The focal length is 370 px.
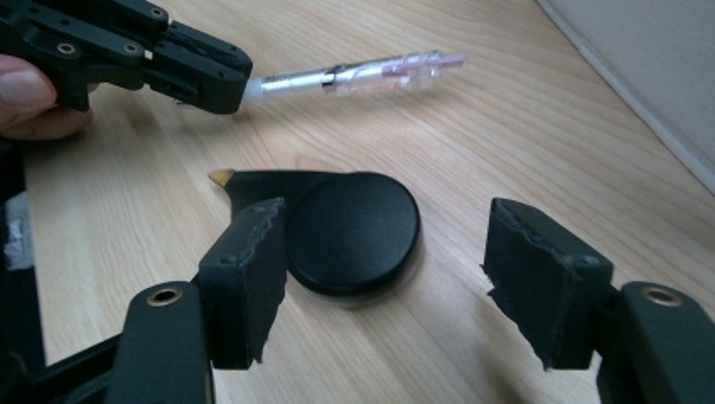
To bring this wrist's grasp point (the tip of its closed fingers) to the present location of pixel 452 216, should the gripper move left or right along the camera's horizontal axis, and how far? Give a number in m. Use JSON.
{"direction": "right", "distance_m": 0.027}

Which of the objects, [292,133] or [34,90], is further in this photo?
[292,133]

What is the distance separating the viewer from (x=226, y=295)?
6.5 cm

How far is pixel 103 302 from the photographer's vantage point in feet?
0.488

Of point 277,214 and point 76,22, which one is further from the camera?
point 76,22

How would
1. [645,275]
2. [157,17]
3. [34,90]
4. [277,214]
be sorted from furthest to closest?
[157,17], [34,90], [645,275], [277,214]

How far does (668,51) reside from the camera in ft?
0.398

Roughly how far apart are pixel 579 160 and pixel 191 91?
0.543ft

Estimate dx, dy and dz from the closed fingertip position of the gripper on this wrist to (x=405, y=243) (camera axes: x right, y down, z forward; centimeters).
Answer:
(0.7, 0.7, 0.4)

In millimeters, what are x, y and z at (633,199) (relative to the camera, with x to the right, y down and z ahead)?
(96, -1, 126)

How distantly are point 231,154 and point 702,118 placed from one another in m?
0.187

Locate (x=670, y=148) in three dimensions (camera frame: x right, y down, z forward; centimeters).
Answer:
(11.5, -1.9, 13.3)

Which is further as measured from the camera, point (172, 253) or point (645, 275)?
point (172, 253)

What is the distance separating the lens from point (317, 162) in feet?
0.554

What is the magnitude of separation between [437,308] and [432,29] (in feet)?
0.537

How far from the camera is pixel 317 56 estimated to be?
21.9 centimetres

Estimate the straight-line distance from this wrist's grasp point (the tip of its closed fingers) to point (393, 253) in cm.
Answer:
1.0

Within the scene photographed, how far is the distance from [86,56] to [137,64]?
18 millimetres

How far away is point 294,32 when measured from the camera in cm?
24.2

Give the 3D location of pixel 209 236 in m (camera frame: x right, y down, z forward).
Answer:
(-0.063, 0.015, 0.157)

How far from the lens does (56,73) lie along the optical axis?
0.466 ft

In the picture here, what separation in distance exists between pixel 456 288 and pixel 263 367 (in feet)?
0.225

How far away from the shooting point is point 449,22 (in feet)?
0.692

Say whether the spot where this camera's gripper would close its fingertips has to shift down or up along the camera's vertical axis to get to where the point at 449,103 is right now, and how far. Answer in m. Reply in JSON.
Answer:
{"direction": "up", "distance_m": 0.053}

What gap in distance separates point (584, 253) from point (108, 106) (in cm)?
27.6

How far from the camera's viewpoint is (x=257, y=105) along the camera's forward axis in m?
0.204

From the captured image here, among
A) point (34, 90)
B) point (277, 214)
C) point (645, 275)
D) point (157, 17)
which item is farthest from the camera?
point (157, 17)
